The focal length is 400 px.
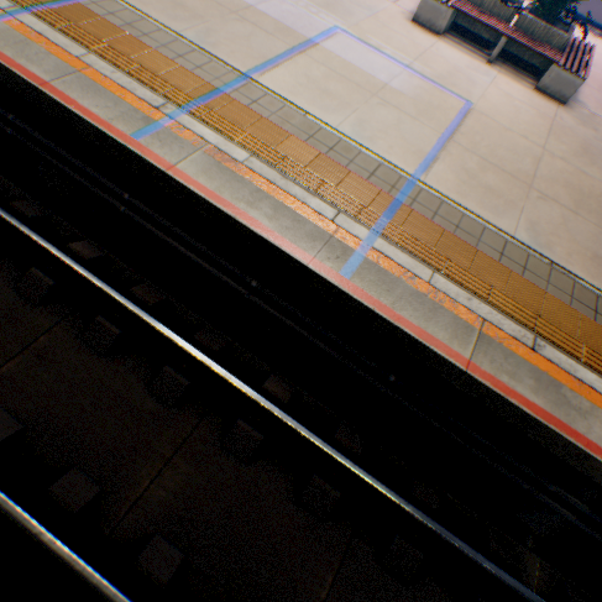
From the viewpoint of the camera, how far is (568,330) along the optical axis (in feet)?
16.3

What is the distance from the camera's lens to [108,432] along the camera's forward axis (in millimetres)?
4026

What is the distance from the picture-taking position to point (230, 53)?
6.34 metres

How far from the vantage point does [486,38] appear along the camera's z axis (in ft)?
30.9

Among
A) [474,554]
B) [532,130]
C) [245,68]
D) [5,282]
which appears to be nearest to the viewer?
[474,554]

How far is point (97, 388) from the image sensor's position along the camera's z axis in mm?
4222

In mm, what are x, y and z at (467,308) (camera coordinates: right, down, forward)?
(1942, 84, 4711)

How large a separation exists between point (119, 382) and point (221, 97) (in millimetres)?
4166

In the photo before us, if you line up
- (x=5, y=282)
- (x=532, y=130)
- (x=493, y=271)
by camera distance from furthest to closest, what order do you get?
(x=532, y=130)
(x=493, y=271)
(x=5, y=282)

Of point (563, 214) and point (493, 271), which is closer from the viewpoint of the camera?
point (493, 271)

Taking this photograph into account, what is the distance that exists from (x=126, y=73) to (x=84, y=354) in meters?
3.86

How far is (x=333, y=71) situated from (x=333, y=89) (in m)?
0.63

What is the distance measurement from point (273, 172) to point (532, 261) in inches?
147

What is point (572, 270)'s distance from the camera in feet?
18.6

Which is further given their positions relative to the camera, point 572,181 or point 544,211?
point 572,181

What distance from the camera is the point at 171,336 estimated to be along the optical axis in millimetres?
4396

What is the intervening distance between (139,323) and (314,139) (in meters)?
3.54

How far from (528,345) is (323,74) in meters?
5.37

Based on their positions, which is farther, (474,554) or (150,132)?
(150,132)

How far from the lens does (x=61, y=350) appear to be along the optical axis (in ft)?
14.2

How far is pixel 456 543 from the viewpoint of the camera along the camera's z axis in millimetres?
4069

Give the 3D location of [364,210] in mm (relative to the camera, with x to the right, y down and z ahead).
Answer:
(798, -1164, 5125)

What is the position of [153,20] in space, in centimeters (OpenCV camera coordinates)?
(-239, -453, 630)
